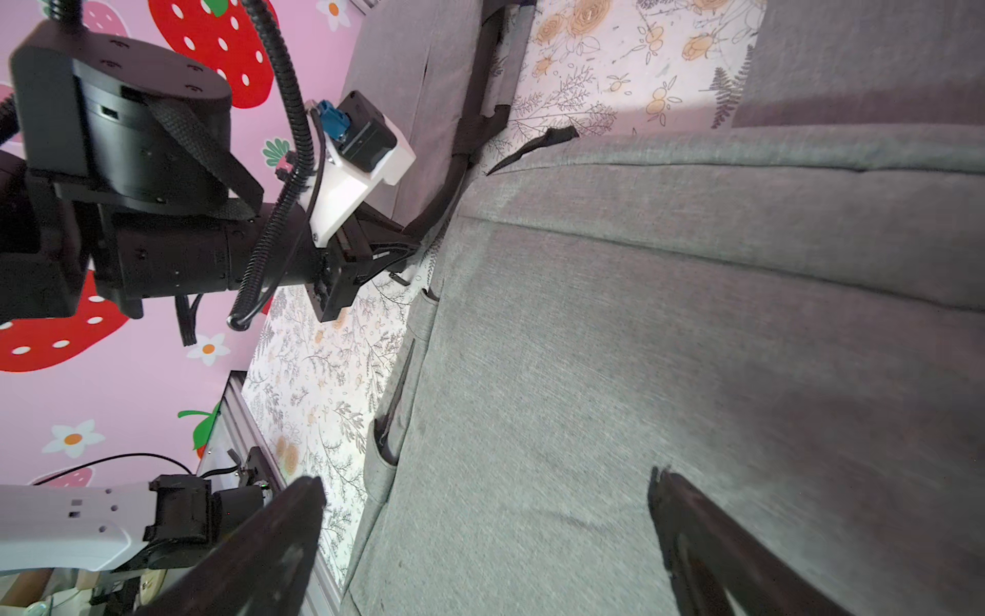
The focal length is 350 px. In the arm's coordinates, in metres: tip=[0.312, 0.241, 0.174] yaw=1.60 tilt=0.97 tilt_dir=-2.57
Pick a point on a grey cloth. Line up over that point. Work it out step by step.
Grey cloth: at (849, 60)
Where the gripper would land: (599, 472)
Error right in the picture: about 0.128 m
Error up in the picture: about 0.176 m
Picture right, in the arm's axes = (cos(yaw), sin(yaw)) = (cos(1.60), sin(1.60)) = (-0.029, 1.000)
Picture up, in the arm's axes = (-sin(yaw), cos(yaw)) = (-1.000, -0.029)
Move = error right * picture right + error up * picture up = 0.128 * (-0.029, 1.000) + 0.176 * (-1.000, -0.029) = (-0.180, 0.123) m
Goal = tip + move = (0.312, 0.241) + (-0.180, 0.123) = (0.132, 0.364) m
Distance to move = sqrt((-0.180)^2 + 0.123^2) = 0.218 m
Lined up already (within 0.02 m)? 0.218 >= 0.02, so no
